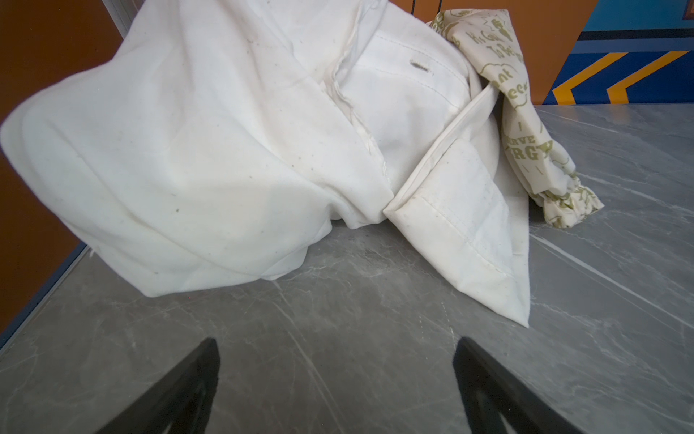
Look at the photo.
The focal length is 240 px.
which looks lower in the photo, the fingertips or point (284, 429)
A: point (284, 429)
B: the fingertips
A
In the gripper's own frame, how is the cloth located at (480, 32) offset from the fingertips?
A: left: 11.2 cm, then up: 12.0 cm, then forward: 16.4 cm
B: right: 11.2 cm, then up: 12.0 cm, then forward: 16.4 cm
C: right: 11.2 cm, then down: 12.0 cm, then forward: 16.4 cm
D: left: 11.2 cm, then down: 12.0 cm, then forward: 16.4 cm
B
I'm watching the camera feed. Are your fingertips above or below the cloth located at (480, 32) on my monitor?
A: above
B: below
B
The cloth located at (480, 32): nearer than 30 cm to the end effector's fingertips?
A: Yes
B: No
A
